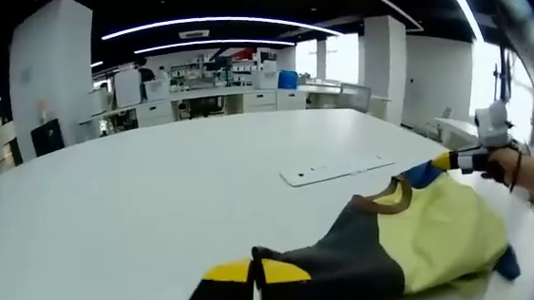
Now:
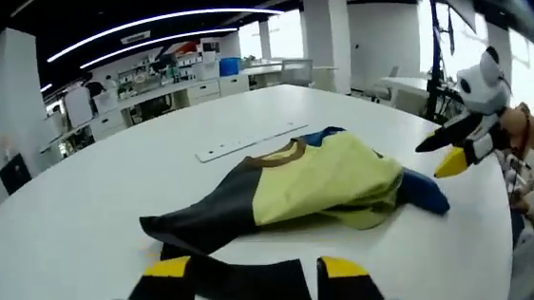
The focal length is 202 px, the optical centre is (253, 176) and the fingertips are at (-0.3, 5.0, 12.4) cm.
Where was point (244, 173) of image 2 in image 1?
[359, 216]
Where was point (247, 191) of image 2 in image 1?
[374, 243]
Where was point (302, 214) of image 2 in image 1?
[444, 281]
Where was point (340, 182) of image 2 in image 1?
[475, 247]
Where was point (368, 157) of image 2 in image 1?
[493, 214]
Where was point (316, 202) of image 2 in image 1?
[458, 268]
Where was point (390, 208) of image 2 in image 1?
[488, 274]
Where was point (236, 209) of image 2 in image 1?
[379, 268]
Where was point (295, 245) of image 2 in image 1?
out of view
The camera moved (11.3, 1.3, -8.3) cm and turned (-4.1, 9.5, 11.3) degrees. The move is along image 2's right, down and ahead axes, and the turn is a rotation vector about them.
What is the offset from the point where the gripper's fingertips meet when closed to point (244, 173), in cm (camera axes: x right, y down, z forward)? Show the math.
Same point in image 1: (359, 216)
Lens distortion: too large to triangulate
Depth ≈ 33.3 cm
Right of the camera = (x − centre x) × depth / focal length = (244 − 253) × 33.3 / 202 = -1.5 cm
Down from the camera = (y − centre y) × depth / focal length = (173 − 176) × 33.3 / 202 = -0.5 cm
From the fingertips = (right, down, depth) − fingertips = (-1.5, -0.5, 33.3) − (-0.3, 5.0, 12.4) = (-1.2, -5.5, 20.9) cm
Would closing now pinch that exact spot? no
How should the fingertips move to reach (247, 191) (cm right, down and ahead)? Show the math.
Same point in image 1: (374, 243)
Lens distortion: too large to triangulate
Depth ≈ 29.4 cm
Right of the camera = (x − centre x) × depth / focal length = (247 − 253) × 29.4 / 202 = -0.9 cm
Down from the camera = (y − centre y) × depth / focal length = (191 − 176) × 29.4 / 202 = 2.2 cm
From the fingertips = (right, down, depth) − fingertips = (-0.9, 2.2, 29.4) − (-0.3, 5.0, 12.4) = (-0.6, -2.8, 17.0) cm
Would closing now pinch that exact spot? no
